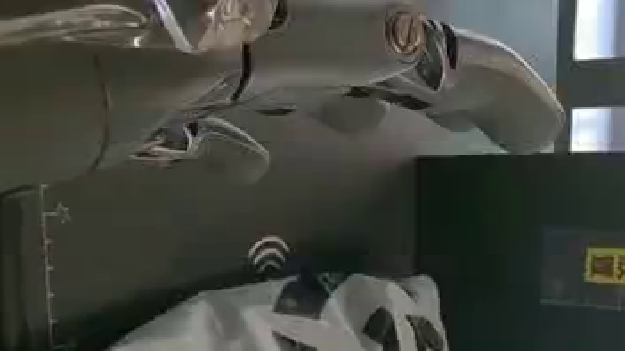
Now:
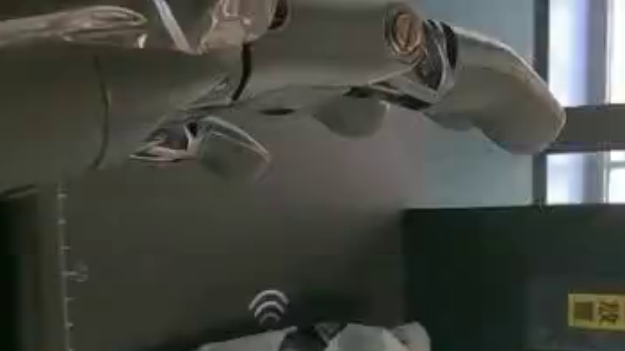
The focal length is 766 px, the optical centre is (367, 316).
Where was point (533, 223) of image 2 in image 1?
[552, 173]
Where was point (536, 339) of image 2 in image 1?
[551, 294]
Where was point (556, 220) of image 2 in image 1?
[577, 170]
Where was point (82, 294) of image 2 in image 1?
[65, 238]
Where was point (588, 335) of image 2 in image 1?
[606, 291]
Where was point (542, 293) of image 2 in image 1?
[558, 246]
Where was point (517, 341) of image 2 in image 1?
[530, 296]
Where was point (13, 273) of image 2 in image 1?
out of view
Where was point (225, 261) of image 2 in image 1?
[221, 206]
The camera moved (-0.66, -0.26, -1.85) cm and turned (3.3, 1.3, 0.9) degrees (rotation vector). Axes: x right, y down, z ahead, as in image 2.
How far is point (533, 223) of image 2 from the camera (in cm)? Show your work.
Same point in image 1: (552, 173)
Lens distortion: small
Without the rotation = (552, 173) rotated by (-3.3, -1.3, -0.9) degrees = (530, 216)
Disparity in y = 216 − 223 = -7 px, too small to triangulate
Depth by eye ≈ 47.8 cm
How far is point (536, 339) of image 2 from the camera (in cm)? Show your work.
Same point in image 1: (551, 294)
Lens distortion: small
Without the rotation = (551, 294) rotated by (-3.3, -1.3, -0.9) degrees = (533, 335)
Disparity in y = 335 − 339 = -4 px, too small to triangulate
Depth by eye ≈ 47.9 cm
